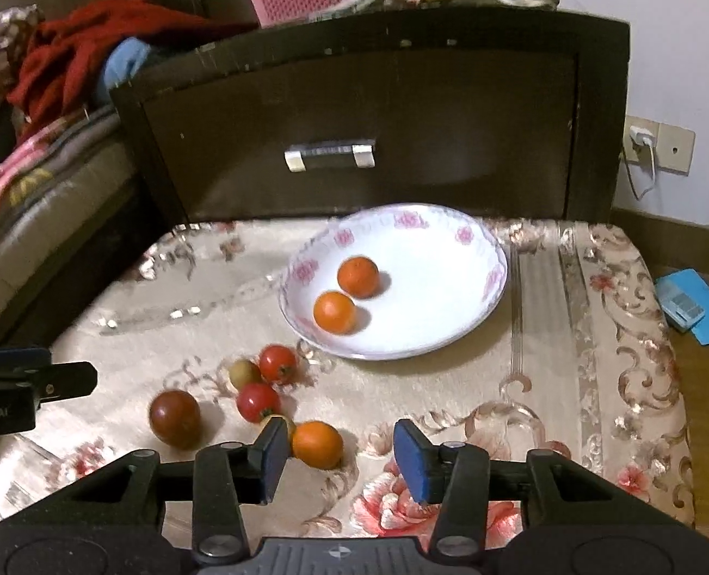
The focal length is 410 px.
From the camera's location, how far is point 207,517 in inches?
2.33

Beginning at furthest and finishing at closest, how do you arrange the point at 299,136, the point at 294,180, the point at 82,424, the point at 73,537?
the point at 294,180 > the point at 299,136 > the point at 82,424 > the point at 73,537

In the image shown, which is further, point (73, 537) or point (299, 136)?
point (299, 136)

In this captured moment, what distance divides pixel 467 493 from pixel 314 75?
358mm

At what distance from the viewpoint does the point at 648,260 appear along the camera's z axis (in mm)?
699

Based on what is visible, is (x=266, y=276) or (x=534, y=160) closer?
(x=534, y=160)

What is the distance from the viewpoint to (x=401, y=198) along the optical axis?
398 mm

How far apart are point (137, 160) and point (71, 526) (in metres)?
0.512

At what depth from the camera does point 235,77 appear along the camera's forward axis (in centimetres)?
35.1

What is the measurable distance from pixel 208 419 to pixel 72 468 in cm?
13.9

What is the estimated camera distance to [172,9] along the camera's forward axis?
519 millimetres

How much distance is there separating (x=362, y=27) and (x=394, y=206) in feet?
0.561

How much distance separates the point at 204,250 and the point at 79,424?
24.2cm

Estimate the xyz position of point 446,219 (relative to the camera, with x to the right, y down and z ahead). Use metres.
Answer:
(0.082, -0.062, 0.355)

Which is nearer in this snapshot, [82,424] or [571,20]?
[571,20]

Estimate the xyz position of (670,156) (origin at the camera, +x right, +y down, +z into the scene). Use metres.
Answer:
(0.600, -0.270, 0.565)

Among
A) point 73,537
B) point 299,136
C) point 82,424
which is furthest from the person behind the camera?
point 299,136

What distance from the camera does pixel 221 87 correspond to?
1.185 ft

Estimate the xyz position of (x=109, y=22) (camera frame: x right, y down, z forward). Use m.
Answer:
(-0.355, -0.412, 0.422)

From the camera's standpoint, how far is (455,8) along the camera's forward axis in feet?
0.846

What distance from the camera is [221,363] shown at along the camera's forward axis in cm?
31.9

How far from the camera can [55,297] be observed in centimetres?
37.0

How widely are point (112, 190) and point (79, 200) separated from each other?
62 millimetres
